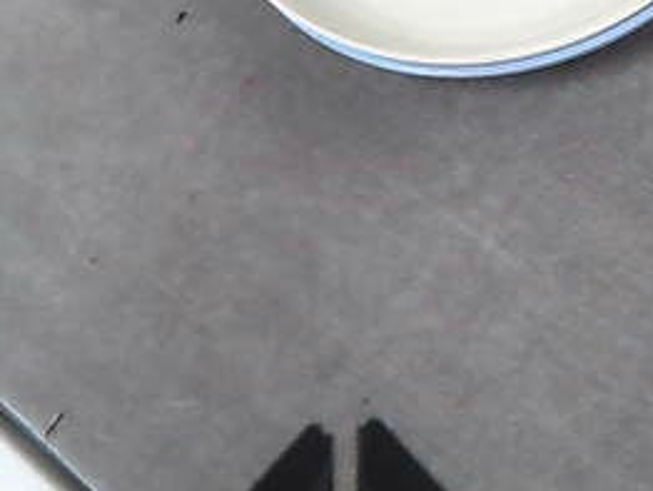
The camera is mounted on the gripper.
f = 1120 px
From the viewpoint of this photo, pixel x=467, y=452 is 34.7 cm away.
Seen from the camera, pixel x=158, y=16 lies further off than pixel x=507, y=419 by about 8.6 cm.
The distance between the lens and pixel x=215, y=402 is 38.0 cm.
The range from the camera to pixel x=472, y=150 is 37.3 cm.
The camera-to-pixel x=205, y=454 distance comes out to 37.6 cm.
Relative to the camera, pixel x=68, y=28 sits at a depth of 44.3 cm.
